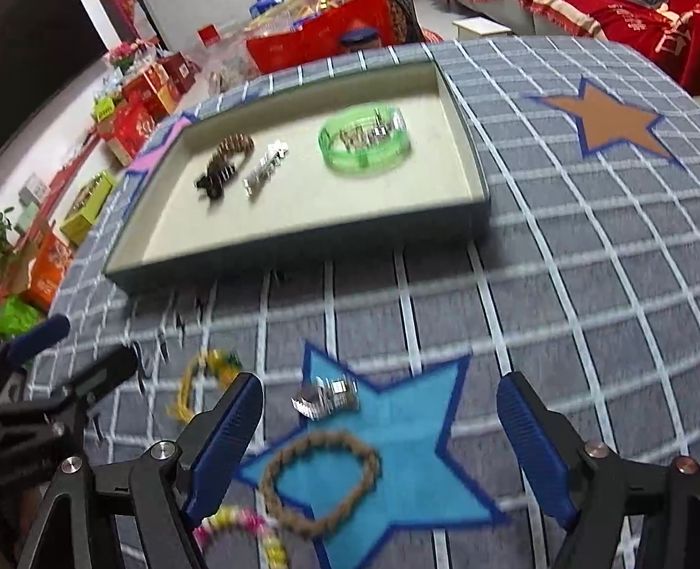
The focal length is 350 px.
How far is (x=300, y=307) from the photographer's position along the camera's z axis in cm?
20.7

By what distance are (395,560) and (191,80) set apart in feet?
10.665

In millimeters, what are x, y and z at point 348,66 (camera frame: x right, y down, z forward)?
(-7, -283, 396)

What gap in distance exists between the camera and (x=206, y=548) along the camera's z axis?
0.140m

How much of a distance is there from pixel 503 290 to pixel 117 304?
301 mm

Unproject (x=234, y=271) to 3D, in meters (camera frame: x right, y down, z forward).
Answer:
(-0.077, -0.008, 0.228)

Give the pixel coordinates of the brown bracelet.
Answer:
(320, 482)

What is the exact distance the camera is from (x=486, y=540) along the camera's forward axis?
4.49 inches

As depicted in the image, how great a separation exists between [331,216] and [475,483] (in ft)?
0.601

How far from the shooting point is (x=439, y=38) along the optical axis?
0.872 metres

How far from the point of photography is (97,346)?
0.244 metres

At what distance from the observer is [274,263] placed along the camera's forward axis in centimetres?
21.9

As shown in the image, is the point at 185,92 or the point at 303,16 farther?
the point at 185,92

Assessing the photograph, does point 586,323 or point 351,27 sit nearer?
point 586,323

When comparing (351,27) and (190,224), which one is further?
(351,27)

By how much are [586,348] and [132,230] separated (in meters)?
0.351

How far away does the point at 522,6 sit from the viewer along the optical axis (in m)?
1.018

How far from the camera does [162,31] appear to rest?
3.203m
